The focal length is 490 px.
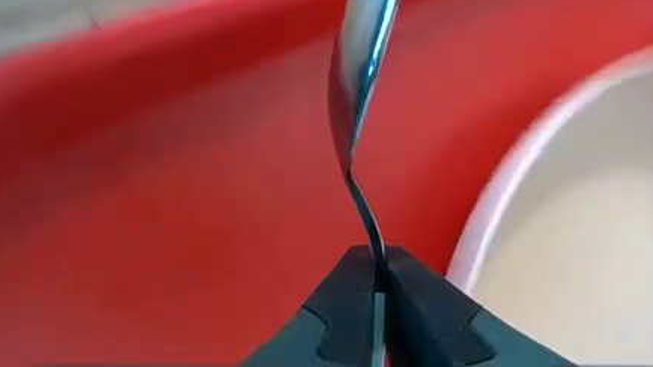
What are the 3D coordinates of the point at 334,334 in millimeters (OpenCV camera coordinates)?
(1, 20, 65)

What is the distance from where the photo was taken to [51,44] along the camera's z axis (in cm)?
13.2

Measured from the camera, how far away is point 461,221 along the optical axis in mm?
195

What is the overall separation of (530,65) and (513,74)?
0.01 m

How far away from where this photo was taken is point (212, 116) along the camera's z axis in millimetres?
150

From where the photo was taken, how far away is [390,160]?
0.18 m

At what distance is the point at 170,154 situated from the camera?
0.15 metres

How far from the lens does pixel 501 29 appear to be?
0.20 meters

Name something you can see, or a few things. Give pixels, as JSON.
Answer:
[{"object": "spoon", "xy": [369, 45]}]

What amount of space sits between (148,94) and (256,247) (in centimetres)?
5.8

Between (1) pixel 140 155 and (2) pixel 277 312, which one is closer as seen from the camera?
(1) pixel 140 155

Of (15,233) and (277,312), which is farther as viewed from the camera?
(277,312)

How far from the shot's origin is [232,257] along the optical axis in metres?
0.16

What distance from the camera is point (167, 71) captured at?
0.14 meters

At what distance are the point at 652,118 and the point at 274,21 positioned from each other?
0.582 ft

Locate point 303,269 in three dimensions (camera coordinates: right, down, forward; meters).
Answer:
(-0.008, 0.030, 0.167)

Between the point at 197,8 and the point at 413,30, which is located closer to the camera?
the point at 197,8

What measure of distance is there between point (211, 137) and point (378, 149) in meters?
0.06
